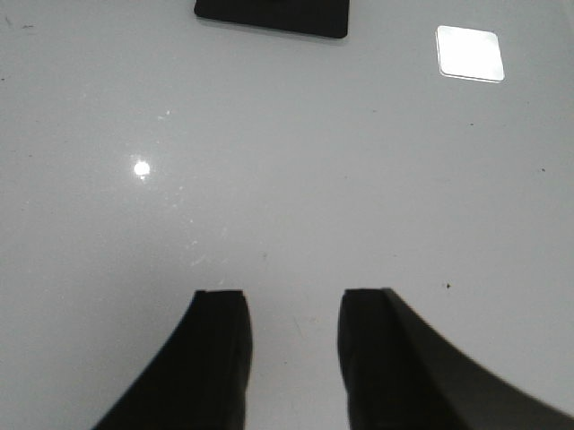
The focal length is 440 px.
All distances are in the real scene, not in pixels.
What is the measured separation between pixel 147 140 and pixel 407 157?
0.780 ft

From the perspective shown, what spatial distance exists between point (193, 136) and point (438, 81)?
25.8 cm

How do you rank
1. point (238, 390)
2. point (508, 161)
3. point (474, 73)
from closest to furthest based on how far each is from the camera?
point (238, 390), point (508, 161), point (474, 73)

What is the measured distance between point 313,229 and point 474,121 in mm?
208

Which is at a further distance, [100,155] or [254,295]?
[100,155]

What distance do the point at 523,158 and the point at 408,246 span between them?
0.16 m

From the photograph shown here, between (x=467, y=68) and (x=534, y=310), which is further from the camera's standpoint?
(x=467, y=68)

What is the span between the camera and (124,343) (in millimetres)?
315

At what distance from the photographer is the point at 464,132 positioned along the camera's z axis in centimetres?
43.4

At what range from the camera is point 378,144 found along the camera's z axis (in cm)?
41.7

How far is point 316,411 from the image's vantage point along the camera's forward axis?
30.7 centimetres

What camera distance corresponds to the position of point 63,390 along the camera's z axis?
29.8cm

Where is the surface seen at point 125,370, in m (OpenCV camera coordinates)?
(-0.110, 0.114, 0.307)

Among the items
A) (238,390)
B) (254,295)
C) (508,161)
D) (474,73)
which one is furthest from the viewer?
(474,73)

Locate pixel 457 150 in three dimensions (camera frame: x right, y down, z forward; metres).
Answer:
(0.166, -0.052, 0.423)

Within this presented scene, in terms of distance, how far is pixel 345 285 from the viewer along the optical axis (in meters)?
0.35

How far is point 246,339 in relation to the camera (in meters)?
0.10

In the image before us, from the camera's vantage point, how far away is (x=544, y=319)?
35.5cm

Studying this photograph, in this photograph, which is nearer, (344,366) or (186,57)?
(344,366)

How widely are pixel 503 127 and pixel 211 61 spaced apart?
29.8 cm

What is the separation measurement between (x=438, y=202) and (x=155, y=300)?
25.2cm

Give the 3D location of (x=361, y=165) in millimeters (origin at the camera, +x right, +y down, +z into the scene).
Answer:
(71, -36, 404)

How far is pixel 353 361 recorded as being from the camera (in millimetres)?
94
